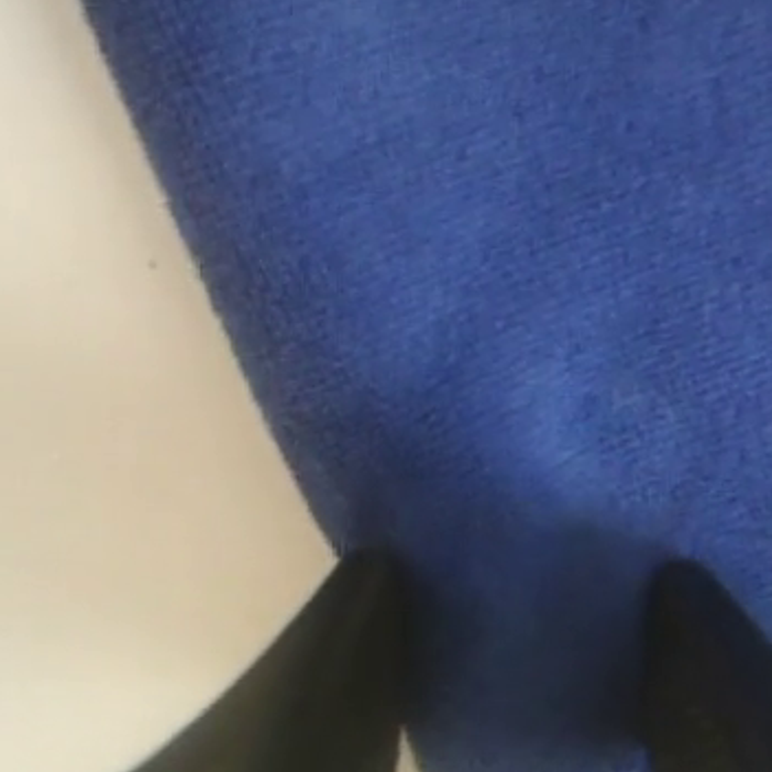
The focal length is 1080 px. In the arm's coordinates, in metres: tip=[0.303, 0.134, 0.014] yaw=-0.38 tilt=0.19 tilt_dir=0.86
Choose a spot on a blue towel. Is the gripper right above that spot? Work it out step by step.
Blue towel: at (759, 225)
Going straight down, the gripper lands at: (516, 640)
Offset right in the image ≈ 0.025 m
Offset up in the image ≈ 0.047 m
Image right, in the arm's axes = (cos(yaw), sin(yaw)) = (cos(-0.38), sin(-0.38)) = (0.929, -0.371)
Image up, in the arm's axes = (-sin(yaw), cos(yaw)) = (0.371, 0.929)
Move = offset right · image right + offset up · image up = 0.025 · (0.929, -0.371) + 0.047 · (0.371, 0.929) = (0.041, 0.034) m
Target = tip + move = (0.303, 0.134) + (0.041, 0.034) = (0.344, 0.168) m
Length of the move = √(0.041² + 0.034²) = 0.053 m
Lined up (within 0.02 m)? 0.053 ≥ 0.02, so no
